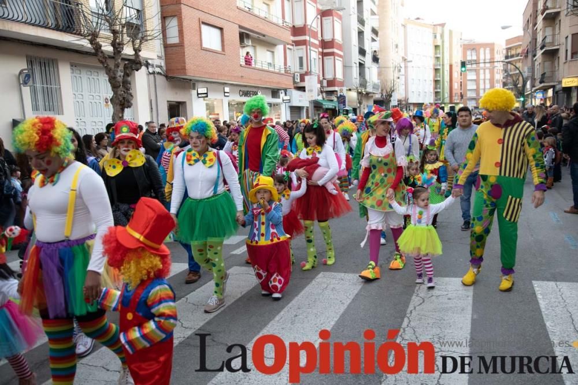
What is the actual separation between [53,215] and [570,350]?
13.4ft

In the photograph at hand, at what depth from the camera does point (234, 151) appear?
36.2ft

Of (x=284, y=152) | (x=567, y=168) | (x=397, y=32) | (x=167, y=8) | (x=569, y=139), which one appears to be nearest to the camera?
(x=284, y=152)

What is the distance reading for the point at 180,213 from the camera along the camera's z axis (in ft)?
17.6

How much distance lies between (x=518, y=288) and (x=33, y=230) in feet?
16.2

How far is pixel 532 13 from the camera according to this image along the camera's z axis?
55719mm

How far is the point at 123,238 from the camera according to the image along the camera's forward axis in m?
2.91

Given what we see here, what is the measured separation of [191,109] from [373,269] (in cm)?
1915

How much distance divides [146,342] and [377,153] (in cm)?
408

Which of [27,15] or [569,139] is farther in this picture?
[27,15]

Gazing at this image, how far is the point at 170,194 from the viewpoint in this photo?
6152 millimetres

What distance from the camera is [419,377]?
372cm

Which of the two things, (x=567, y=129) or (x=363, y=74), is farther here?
(x=363, y=74)

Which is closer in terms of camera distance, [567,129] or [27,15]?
[567,129]

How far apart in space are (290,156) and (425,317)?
4.44 metres

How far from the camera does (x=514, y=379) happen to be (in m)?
3.64

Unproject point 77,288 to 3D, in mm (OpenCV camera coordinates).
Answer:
(-1433, 649, 3334)

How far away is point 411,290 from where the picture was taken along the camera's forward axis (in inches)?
223

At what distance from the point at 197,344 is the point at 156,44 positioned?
18907 mm

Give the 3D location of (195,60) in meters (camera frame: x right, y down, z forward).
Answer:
(-4.18, -5.91, 22.09)

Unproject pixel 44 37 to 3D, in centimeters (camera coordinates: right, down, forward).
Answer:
(-706, -449, 1424)

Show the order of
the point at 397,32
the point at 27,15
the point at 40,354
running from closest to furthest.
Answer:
the point at 40,354 → the point at 27,15 → the point at 397,32

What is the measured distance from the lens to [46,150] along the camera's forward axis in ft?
10.7
